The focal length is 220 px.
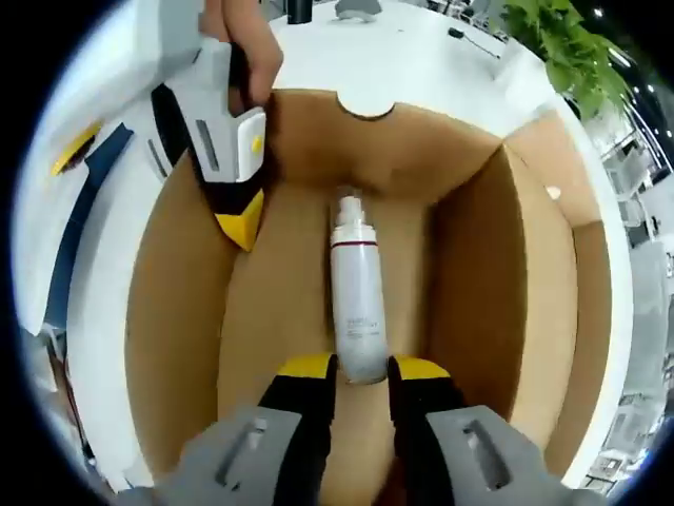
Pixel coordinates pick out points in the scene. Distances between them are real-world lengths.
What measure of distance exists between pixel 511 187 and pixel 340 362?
12.4 centimetres

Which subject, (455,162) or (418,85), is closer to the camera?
(455,162)

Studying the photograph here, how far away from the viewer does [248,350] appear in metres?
0.135

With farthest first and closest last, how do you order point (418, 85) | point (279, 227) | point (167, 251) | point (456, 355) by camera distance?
1. point (418, 85)
2. point (279, 227)
3. point (456, 355)
4. point (167, 251)

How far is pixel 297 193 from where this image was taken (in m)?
0.167

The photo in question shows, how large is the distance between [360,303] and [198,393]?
12.9 centimetres

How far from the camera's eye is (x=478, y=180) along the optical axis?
4.48 inches

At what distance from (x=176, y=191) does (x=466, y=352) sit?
6.61 inches

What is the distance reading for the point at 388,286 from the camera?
0.510ft

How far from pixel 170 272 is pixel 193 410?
99mm

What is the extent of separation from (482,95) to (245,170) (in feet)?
1.308

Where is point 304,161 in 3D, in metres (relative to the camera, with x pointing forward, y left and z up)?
(0.138, 0.030, 0.065)

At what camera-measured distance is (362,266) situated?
12.2cm

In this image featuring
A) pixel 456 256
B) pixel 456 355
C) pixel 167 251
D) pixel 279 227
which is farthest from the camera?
pixel 279 227

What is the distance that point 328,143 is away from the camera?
118mm

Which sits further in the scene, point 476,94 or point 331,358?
point 476,94

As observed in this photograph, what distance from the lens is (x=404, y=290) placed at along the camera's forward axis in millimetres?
156

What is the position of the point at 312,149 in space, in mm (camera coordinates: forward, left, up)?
(124, 23, 67)

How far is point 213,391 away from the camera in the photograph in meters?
0.121

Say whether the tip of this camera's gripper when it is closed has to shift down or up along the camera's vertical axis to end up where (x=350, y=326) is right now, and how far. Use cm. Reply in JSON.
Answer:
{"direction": "up", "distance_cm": 2.1}

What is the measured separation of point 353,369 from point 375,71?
339 mm

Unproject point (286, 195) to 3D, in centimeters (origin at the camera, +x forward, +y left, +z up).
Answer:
(16.5, 4.9, 4.9)

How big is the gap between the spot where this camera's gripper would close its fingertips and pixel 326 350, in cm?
3.0

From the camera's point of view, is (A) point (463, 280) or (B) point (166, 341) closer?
(B) point (166, 341)

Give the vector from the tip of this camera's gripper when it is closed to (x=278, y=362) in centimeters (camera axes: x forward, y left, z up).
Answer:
(0.8, 6.0, -1.5)

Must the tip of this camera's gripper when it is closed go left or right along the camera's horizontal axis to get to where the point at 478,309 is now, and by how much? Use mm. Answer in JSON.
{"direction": "right", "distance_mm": 57}

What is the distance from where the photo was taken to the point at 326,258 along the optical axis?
156mm
